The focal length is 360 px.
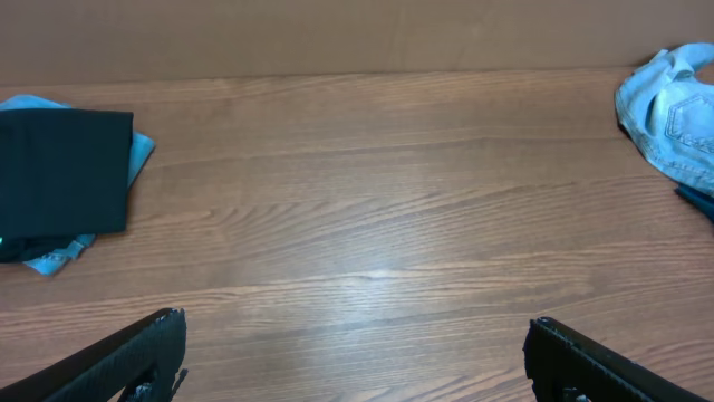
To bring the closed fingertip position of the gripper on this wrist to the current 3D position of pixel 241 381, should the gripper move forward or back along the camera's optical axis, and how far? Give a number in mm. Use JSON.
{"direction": "forward", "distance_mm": 389}

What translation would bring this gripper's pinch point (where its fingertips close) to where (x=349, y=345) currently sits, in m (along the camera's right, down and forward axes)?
(-0.011, 0.171, 0.420)

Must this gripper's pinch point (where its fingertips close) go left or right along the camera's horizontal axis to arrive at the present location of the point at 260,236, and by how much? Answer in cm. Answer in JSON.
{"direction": "left", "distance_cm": 15.0}

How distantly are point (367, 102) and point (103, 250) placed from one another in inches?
19.25

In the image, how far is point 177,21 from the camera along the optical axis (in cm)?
53.8

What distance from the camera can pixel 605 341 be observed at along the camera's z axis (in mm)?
557

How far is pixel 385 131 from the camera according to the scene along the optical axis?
65.3cm

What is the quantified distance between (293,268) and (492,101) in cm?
49.1

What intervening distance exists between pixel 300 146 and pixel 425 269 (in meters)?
0.29

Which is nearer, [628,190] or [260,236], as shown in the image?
[260,236]

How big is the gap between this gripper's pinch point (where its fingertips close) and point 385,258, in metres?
0.48

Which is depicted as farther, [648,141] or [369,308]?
[648,141]

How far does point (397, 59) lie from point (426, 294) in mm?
426

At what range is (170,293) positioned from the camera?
515 millimetres

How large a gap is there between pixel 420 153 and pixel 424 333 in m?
0.30

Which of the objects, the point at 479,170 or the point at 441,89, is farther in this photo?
the point at 441,89

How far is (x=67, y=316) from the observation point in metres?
0.49

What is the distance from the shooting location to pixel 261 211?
574 millimetres

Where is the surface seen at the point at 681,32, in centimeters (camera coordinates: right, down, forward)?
(63.9, -33.4, 71.3)

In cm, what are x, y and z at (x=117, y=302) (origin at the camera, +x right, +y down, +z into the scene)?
(-33.7, 14.0, 50.3)

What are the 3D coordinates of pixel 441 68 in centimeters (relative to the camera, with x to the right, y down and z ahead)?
(16.3, -26.2, 71.3)

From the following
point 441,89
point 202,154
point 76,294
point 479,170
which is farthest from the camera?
point 441,89

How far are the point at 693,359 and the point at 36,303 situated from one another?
0.97m

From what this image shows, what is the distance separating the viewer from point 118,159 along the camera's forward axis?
0.51 metres

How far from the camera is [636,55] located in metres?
0.76

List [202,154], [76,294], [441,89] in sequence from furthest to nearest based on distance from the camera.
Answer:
[441,89] → [202,154] → [76,294]

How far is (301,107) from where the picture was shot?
652mm
